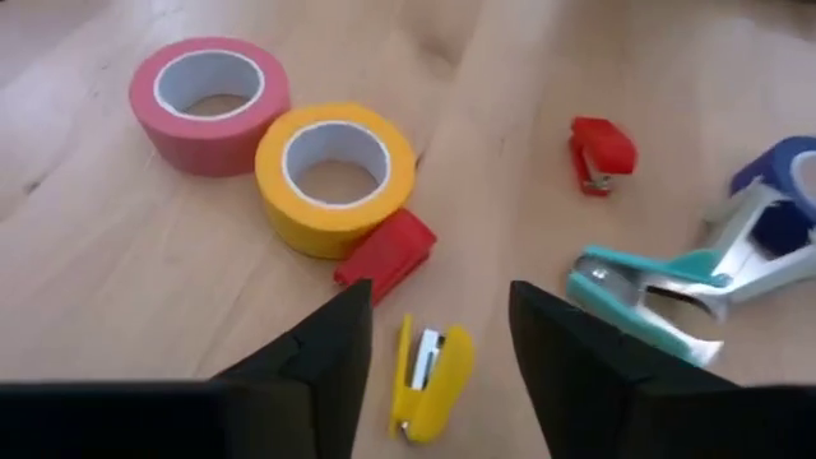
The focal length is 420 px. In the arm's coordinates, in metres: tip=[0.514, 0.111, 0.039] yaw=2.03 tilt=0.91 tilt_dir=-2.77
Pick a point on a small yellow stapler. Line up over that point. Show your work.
Small yellow stapler: pixel (427, 370)
Spot straight below the gripper: (423, 339)
Error right in the image: about 0.001 m
Error up in the image: about -0.011 m
Image right, in the arm's axes = (cos(yaw), sin(yaw)) = (cos(2.03), sin(2.03)) = (-0.443, 0.896)
Image up, in the arm's axes = (-sin(yaw), cos(yaw)) = (-0.896, -0.443)
Move = error right * image right + error up * image up = 0.001 * (-0.443, 0.896) + (-0.011) * (-0.896, -0.443) = (0.009, 0.006) m
New position = tip + move = (0.514, 0.111) + (0.009, 0.006) = (0.523, 0.117) m
Distance to move = sqrt(0.009^2 + 0.006^2) = 0.011 m
Lined up to begin with (within 0.02 m)? 0.011 < 0.02, so yes
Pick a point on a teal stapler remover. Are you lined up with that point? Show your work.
Teal stapler remover: pixel (617, 304)
Spot straight below the gripper: (423, 339)
Error right in the image: about 0.075 m
Error up in the image: about 0.016 m
Image right, in the arm's axes = (cos(yaw), sin(yaw)) = (cos(2.03), sin(2.03)) = (-0.443, 0.896)
Image up, in the arm's axes = (-sin(yaw), cos(yaw)) = (-0.896, -0.443)
Move = error right * image right + error up * image up = 0.075 * (-0.443, 0.896) + 0.016 * (-0.896, -0.443) = (-0.048, 0.060) m
New position = tip + move = (0.514, 0.111) + (-0.048, 0.060) = (0.466, 0.171) m
Distance to move = sqrt((-0.048)^2 + 0.060^2) = 0.077 m
Lined up (within 0.02 m)? 0.077 >= 0.02, so no
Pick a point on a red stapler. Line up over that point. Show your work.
Red stapler: pixel (386, 255)
Spot straight below the gripper: (423, 339)
Error right in the image: about -0.014 m
Error up in the image: about 0.029 m
Image right, in the arm's axes = (cos(yaw), sin(yaw)) = (cos(2.03), sin(2.03)) = (-0.443, 0.896)
Image up, in the arm's axes = (-sin(yaw), cos(yaw)) = (-0.896, -0.443)
Move = error right * image right + error up * image up = -0.014 * (-0.443, 0.896) + 0.029 * (-0.896, -0.443) = (-0.020, -0.025) m
New position = tip + move = (0.514, 0.111) + (-0.020, -0.025) = (0.494, 0.086) m
Distance to move = sqrt((-0.020)^2 + (-0.025)^2) = 0.032 m
Lined up to begin with (within 0.02 m)? 0.032 >= 0.02, so no
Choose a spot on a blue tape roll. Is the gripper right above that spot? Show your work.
Blue tape roll: pixel (787, 208)
Spot straight below the gripper: (423, 339)
Error right in the image: about 0.162 m
Error up in the image: about 0.062 m
Image right, in the arm's axes = (cos(yaw), sin(yaw)) = (cos(2.03), sin(2.03)) = (-0.443, 0.896)
Image up, in the arm's axes = (-sin(yaw), cos(yaw)) = (-0.896, -0.443)
Move = error right * image right + error up * image up = 0.162 * (-0.443, 0.896) + 0.062 * (-0.896, -0.443) = (-0.127, 0.118) m
New position = tip + move = (0.514, 0.111) + (-0.127, 0.118) = (0.387, 0.229) m
Distance to move = sqrt((-0.127)^2 + 0.118^2) = 0.173 m
Lined up (within 0.02 m)? 0.173 >= 0.02, so no
